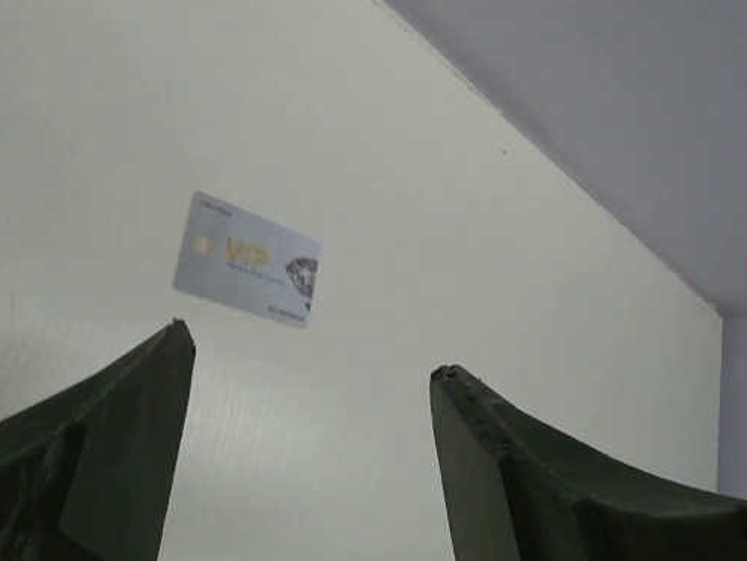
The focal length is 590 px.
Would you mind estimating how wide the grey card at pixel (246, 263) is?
Around 0.05 m across.
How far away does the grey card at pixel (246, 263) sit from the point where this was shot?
Depth: 0.32 m.
